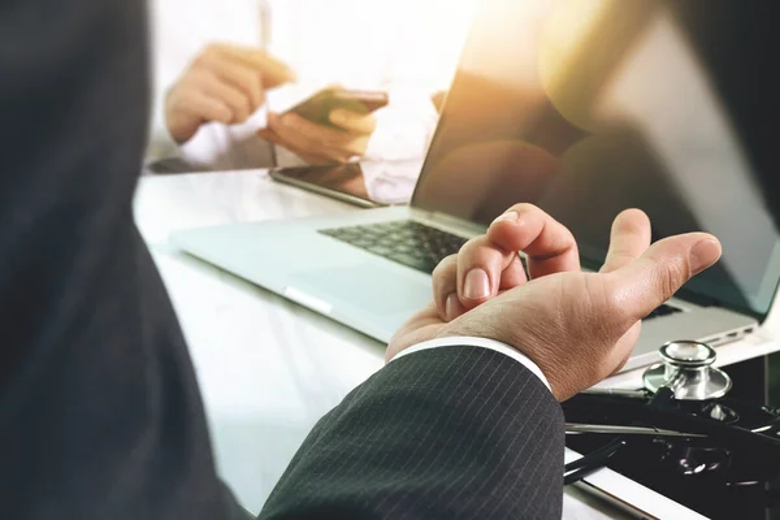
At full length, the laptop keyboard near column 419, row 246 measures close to 25.9 centimeters.
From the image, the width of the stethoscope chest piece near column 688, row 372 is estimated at 4.3 centimeters.
